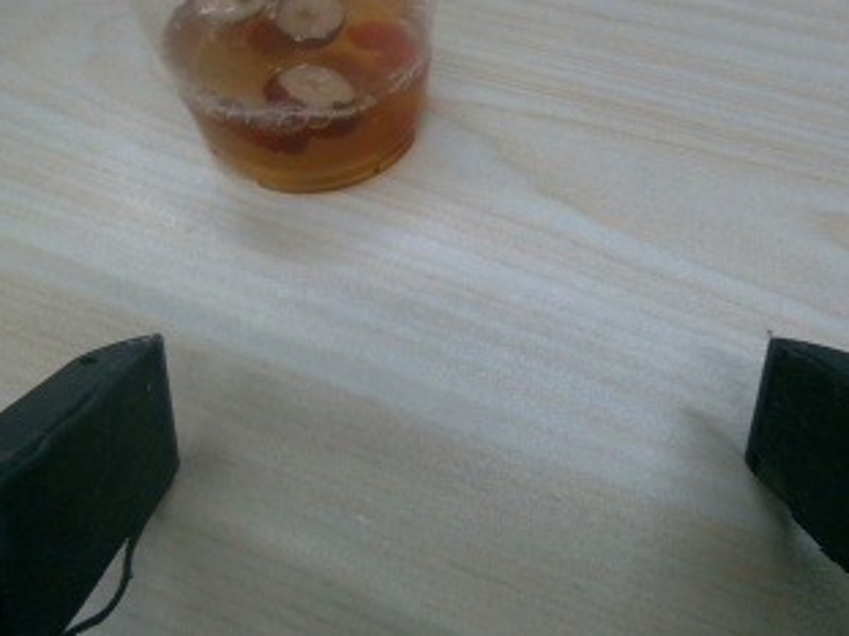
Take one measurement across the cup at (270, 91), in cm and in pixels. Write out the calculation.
True span ≈ 4.6 cm
Edge pixels: (178, 91), (424, 91)
Span in pixels = 424 - 178 = 246 px
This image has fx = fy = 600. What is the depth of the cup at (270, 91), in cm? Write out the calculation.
Distance from the camera = focal length × true span / span in pixels = 600 × 4.6 / 246 = 11.2 cm
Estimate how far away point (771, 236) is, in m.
0.116
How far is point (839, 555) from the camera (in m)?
0.070
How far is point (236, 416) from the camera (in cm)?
10.0
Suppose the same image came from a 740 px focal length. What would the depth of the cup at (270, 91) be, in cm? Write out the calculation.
Distance from the camera = focal length × true span / span in pixels = 740 × 4.6 / 246 = 13.8 cm
